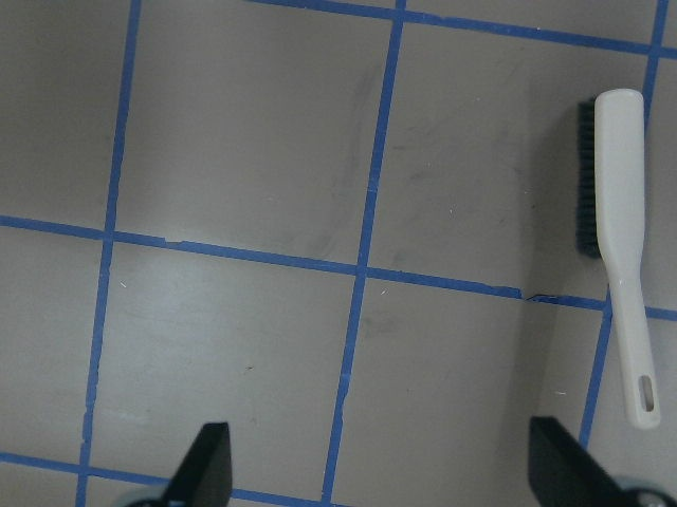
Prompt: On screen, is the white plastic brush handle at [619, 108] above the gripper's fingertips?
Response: yes

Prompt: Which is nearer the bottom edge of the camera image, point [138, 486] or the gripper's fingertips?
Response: point [138, 486]

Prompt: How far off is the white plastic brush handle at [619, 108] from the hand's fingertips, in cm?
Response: 37.1

